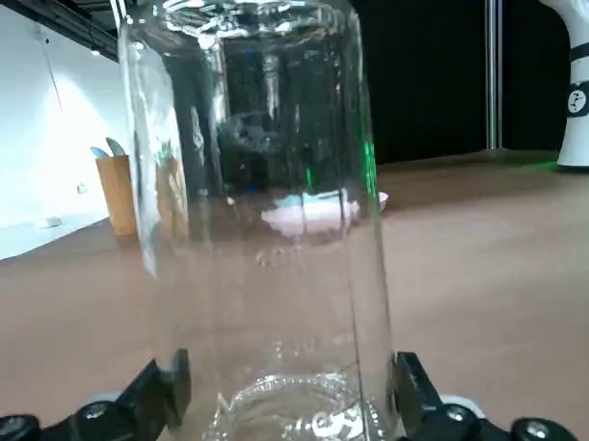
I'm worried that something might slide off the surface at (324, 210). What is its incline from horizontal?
80 deg

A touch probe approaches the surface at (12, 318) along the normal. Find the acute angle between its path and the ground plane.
90 deg

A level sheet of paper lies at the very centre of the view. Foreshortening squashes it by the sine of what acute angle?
12 deg

